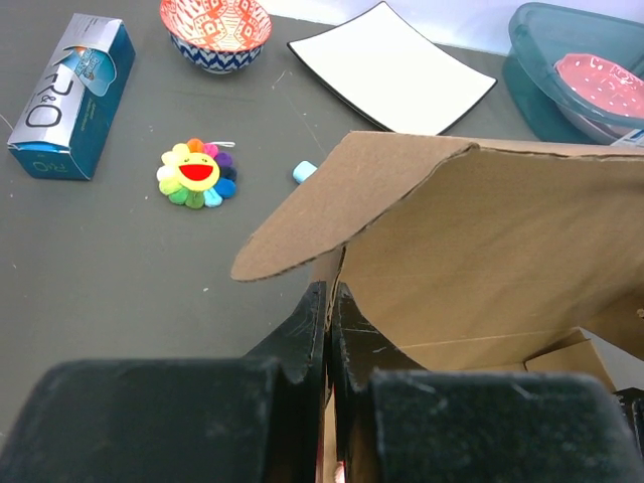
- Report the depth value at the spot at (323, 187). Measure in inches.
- About 4.5 inches
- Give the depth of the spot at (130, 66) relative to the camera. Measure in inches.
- About 16.9 inches
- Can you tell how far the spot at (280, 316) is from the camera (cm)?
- About 33.1 centimeters
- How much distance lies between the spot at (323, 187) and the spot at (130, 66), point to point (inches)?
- About 16.6 inches
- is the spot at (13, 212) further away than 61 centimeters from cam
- No
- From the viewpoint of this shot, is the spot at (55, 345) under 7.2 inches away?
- No
